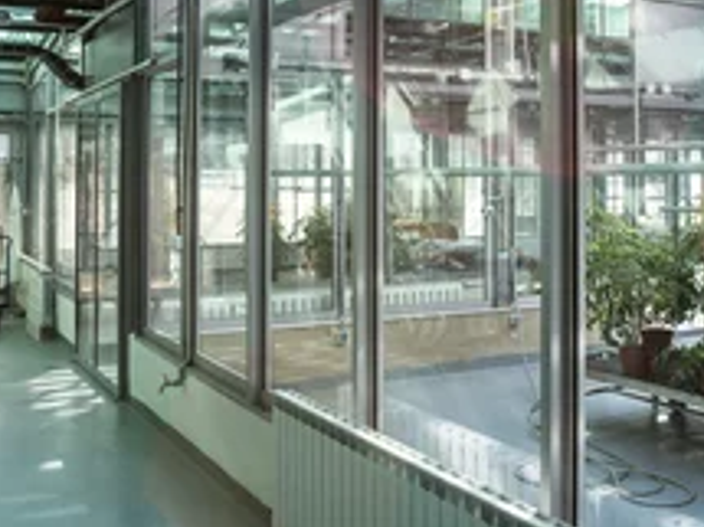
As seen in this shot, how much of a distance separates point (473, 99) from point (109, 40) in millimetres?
4768

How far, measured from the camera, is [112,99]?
253 inches

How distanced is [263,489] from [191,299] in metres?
1.28

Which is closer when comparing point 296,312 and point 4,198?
point 296,312

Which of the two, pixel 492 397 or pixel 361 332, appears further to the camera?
pixel 361 332

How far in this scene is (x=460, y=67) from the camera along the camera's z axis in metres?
2.75

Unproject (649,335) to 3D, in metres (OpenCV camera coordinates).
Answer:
(0.93, 0.22, 2.75)

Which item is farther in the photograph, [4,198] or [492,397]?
[4,198]

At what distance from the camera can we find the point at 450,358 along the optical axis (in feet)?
9.46

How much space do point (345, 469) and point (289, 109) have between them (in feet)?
5.38

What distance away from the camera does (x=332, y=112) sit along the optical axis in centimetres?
347

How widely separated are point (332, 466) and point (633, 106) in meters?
1.50

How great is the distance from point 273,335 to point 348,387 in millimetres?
678

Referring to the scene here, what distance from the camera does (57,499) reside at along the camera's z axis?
427cm

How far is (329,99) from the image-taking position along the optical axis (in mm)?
3489

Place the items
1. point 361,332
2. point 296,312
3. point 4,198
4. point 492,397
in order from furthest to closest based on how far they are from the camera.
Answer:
point 4,198 > point 296,312 > point 361,332 > point 492,397

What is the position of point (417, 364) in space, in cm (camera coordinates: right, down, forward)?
(23, 33, 306)

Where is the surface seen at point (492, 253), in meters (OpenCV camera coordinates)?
(0.41, -0.04, 2.57)

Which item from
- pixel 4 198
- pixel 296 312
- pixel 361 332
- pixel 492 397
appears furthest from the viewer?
pixel 4 198

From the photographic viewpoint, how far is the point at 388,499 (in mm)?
2632

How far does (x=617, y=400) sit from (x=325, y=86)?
1.64 metres

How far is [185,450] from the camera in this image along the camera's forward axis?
4.97m

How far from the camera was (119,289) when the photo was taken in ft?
20.1
